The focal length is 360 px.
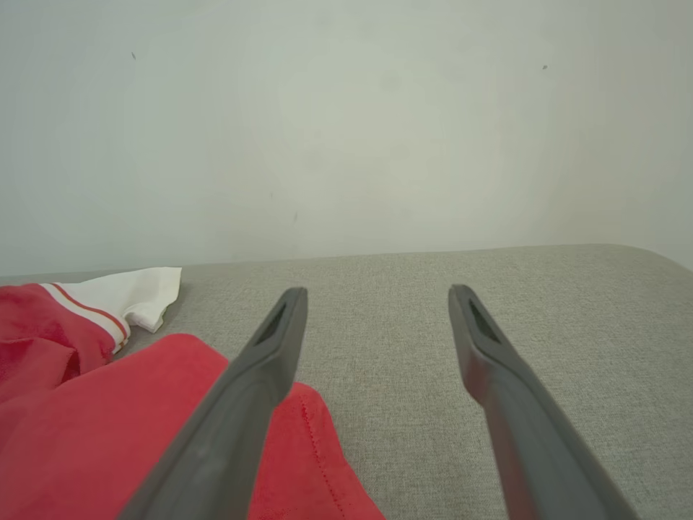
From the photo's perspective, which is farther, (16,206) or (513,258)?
(16,206)

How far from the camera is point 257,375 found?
81 mm

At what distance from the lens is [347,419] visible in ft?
0.682

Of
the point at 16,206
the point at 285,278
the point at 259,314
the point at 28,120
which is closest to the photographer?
the point at 259,314

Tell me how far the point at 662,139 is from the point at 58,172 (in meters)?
0.938

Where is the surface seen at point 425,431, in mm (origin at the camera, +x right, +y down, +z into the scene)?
(46, 100, 193)

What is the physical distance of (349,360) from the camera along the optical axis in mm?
252

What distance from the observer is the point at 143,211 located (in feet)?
2.034

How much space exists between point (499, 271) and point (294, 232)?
1.170 feet

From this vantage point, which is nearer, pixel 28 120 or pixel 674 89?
pixel 674 89

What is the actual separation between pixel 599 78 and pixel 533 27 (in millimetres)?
121

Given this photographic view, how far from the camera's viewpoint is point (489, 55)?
0.475 meters

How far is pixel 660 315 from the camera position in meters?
0.262

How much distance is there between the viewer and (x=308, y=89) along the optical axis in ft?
1.707

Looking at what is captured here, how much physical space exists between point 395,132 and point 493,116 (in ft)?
0.475

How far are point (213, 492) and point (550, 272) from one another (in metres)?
0.373

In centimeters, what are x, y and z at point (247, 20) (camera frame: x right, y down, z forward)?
(-12.7, -31.2, 49.5)

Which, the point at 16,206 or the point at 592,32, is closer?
the point at 592,32

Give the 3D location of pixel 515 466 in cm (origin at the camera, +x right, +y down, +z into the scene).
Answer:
(3.1, 3.8, 5.9)

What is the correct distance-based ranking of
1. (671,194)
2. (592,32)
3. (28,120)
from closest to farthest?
1. (592,32)
2. (671,194)
3. (28,120)

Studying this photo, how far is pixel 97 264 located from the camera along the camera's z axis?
66.5 cm

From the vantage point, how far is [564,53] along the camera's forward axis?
1.513ft

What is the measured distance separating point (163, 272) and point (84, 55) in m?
0.387
